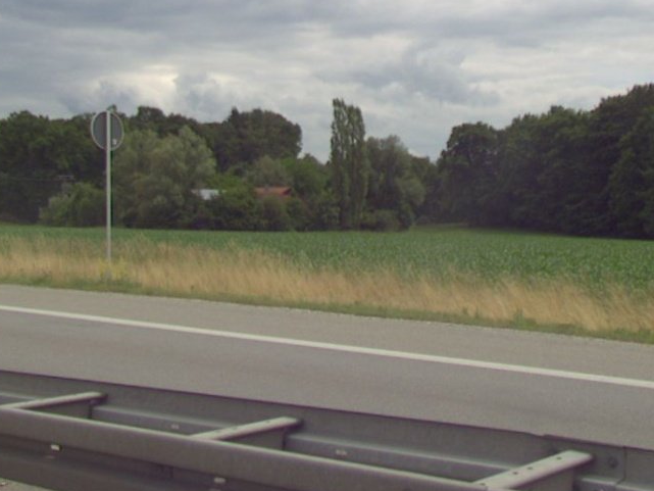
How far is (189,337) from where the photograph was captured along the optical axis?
11857 millimetres

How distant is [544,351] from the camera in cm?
1096

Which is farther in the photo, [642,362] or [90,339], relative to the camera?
[90,339]

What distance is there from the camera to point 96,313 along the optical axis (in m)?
14.8

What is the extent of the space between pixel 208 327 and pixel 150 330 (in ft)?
2.39

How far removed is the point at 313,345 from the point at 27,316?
514cm

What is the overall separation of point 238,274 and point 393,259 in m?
20.0

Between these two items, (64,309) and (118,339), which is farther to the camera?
(64,309)

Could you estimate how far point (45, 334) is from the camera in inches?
478

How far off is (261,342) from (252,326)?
1.87m

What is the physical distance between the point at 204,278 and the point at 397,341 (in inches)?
997

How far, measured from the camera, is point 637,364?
9.82 metres

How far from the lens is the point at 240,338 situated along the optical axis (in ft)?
38.9

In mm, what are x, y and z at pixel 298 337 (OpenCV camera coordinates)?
(-338, 1028, 11936)

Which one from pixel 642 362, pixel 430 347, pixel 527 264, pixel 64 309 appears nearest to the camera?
pixel 642 362

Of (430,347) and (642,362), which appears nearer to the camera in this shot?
(642,362)

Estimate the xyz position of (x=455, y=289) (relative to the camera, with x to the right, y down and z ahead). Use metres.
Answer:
(3.85, 1.25, 30.54)

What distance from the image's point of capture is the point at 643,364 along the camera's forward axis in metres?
9.79

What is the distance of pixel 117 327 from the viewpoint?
12.9m

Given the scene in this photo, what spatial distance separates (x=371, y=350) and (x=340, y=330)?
185cm

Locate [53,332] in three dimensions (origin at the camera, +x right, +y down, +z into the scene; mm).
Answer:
(-3305, 1012, 12399)

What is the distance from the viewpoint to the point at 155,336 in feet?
40.3

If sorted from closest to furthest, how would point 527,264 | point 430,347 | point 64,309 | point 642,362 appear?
point 642,362
point 430,347
point 64,309
point 527,264
